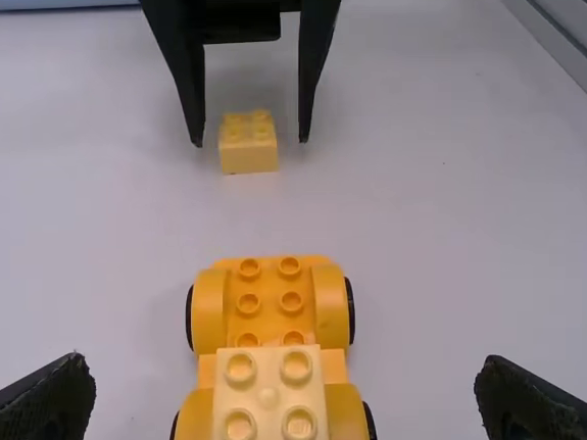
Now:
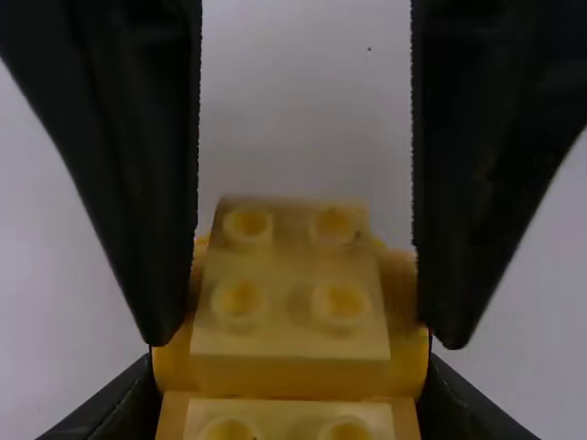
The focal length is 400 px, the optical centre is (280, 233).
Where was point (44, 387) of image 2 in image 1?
[120, 362]
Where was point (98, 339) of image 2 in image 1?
[152, 332]
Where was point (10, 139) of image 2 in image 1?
[75, 198]
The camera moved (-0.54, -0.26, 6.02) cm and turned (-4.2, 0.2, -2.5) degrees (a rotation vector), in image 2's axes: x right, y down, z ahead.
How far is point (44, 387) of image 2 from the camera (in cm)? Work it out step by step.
Same point in image 1: (120, 362)
Lens distortion: small
With the camera's turn undone = (120, 362) rotated by (4.2, -0.2, 2.5) degrees = (117, 324)
Shift in x = 117 - 44 = 73 px
Pixels from centre = 117 - 280 = -163 px
Depth = (focal length * move right - pixels from centre * move ahead) / shift = (400 * (-0.54) - (-163) * 6.02) / 73 = (-216 - (-981.26)) / 73 = 765.26 / 73 = 10.5 cm
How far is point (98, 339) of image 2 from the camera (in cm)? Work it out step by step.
Same point in image 1: (152, 332)
Lens distortion: small
With the camera's turn undone = (152, 332) rotated by (4.2, -0.2, 2.5) degrees = (149, 296)
Shift in x = 149 - 98 = 51 px
Pixels from centre = 149 - 280 = -131 px
Depth = (focal length * move right - pixels from centre * move ahead) / shift = (400 * (-0.54) - (-131) * 6.02) / 51 = (-216 - (-788.62)) / 51 = 572.62 / 51 = 11.2 cm
